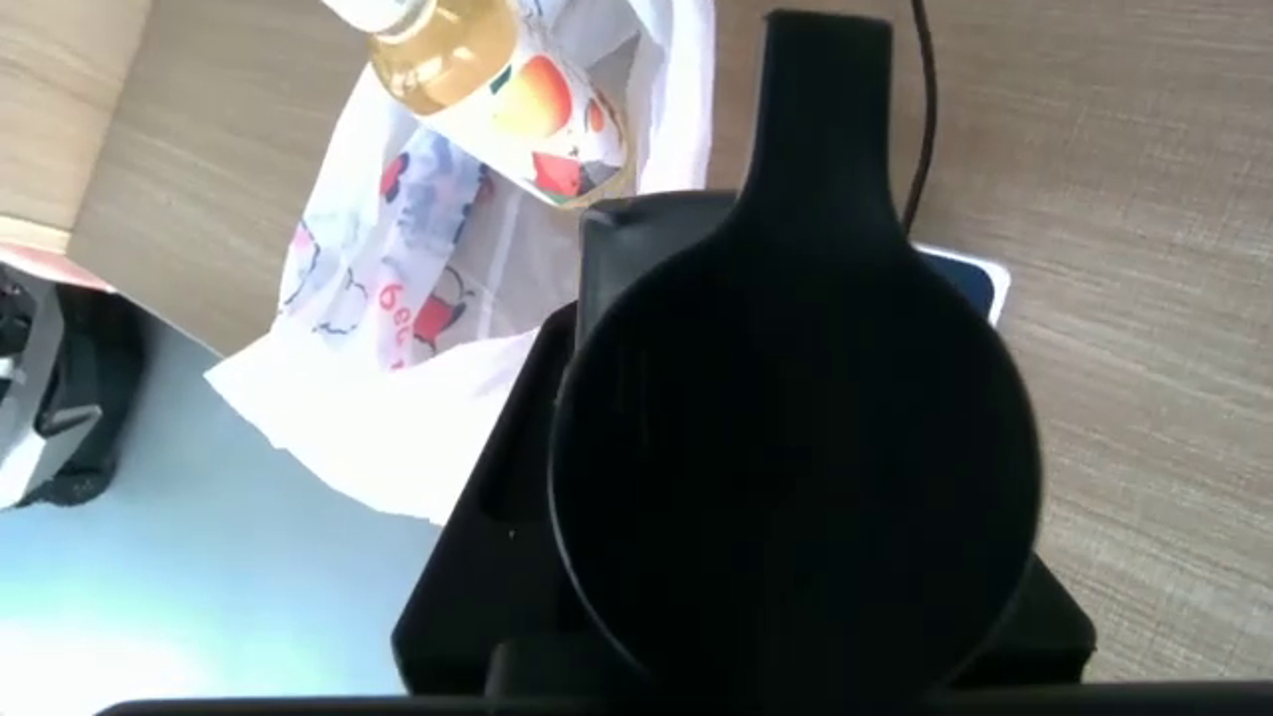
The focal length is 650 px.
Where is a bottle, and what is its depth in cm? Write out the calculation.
Position in the image: (502, 90)
Endpoints: (431, 128), (550, 39)
Size in pixels = √((550 − 431)² + (128 − 39)²) = 149 px
True size ≈ 6.6 cm
Distance = focal length × true size / size in pixels = 650 × 6.6 / 149 = 28.8 cm
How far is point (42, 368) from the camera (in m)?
1.376
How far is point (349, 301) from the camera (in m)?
0.382
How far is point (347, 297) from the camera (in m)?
0.381
